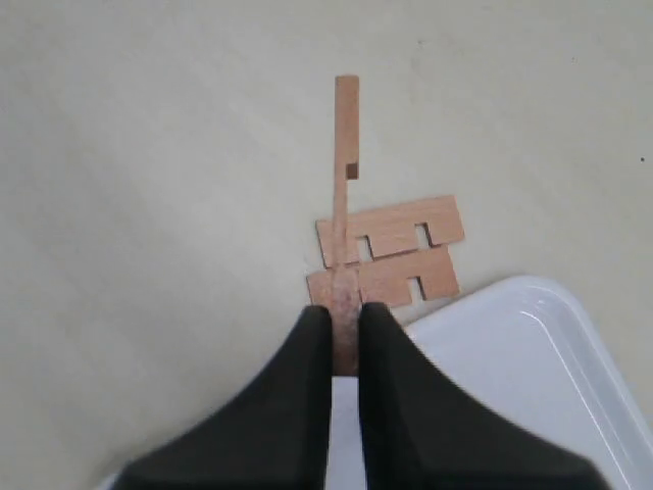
1. Does this frame include the white tray? True or false?
True
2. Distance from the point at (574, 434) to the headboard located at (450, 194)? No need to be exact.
Not in view
